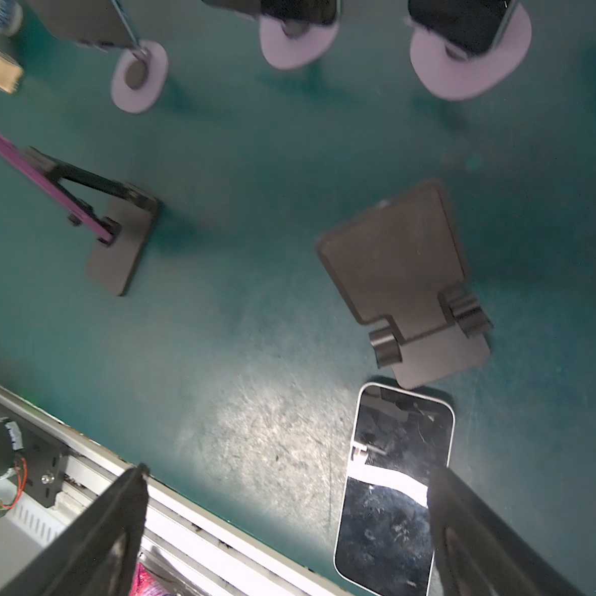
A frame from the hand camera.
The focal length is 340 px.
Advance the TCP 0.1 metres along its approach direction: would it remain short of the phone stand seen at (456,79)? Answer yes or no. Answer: Yes.
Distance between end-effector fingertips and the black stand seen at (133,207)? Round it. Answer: 0.37 metres.
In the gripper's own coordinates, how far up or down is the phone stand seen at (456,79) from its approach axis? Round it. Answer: Up: 0.11 metres.
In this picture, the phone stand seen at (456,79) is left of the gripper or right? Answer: Right.
